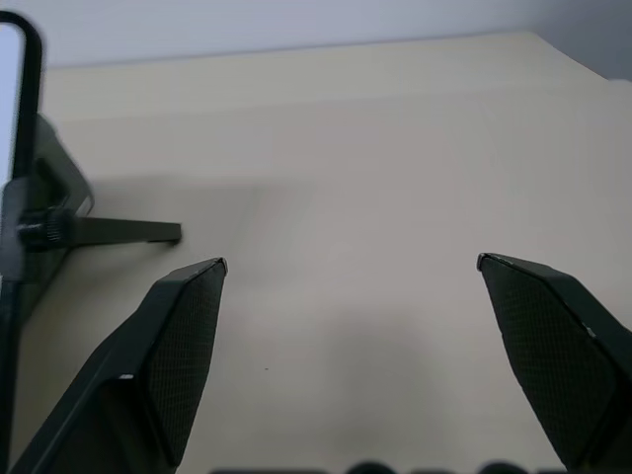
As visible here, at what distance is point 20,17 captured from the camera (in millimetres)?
142

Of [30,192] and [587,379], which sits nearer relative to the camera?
[587,379]

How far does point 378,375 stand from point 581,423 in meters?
0.094

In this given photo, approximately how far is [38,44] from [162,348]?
0.140 metres

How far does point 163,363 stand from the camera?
64mm

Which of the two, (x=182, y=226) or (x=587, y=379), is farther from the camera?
(x=182, y=226)

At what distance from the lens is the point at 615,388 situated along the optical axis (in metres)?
0.061

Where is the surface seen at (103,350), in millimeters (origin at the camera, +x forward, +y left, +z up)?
(63, 34, -18)

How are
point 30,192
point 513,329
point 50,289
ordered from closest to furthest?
point 513,329 < point 30,192 < point 50,289

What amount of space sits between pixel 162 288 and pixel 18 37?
13.2cm

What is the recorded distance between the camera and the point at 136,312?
69mm

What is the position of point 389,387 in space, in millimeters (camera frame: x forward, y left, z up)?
(150, -30, -58)

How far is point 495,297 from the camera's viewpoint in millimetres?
95

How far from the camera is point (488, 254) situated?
10.2cm

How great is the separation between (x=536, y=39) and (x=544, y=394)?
51.4 cm

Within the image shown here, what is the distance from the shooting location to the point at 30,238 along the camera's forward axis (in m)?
0.124

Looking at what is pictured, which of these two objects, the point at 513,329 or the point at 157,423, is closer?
the point at 157,423

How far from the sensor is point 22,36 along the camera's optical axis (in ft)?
0.460

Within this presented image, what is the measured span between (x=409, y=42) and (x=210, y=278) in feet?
1.530

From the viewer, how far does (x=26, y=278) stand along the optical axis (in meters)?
0.124

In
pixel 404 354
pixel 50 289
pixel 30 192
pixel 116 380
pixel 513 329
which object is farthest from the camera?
pixel 50 289

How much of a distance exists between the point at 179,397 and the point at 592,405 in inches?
2.74

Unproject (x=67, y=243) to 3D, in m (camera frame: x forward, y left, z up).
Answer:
(0.128, 0.081, -0.002)
